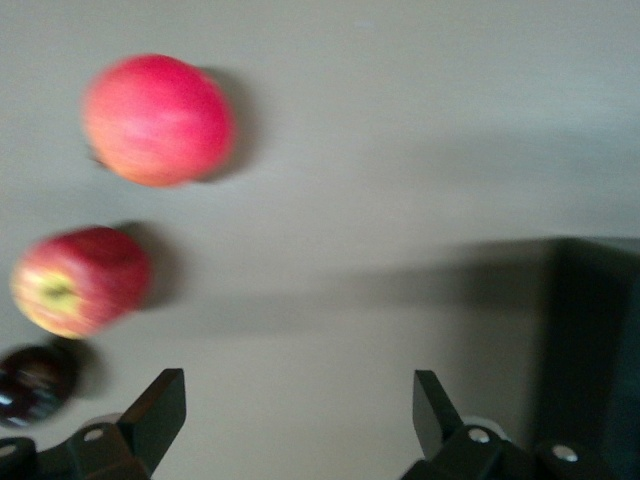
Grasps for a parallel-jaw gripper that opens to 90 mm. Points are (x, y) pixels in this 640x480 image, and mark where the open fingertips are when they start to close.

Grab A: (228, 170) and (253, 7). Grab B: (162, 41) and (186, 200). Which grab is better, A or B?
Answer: B

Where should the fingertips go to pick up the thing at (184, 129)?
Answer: [[163, 200], [175, 42]]

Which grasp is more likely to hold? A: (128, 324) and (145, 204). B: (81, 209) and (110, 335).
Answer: B

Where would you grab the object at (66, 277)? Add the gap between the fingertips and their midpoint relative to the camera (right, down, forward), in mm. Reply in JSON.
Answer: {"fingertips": [[65, 216], [125, 331]], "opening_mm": 87, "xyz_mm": [-153, 21, 260]}

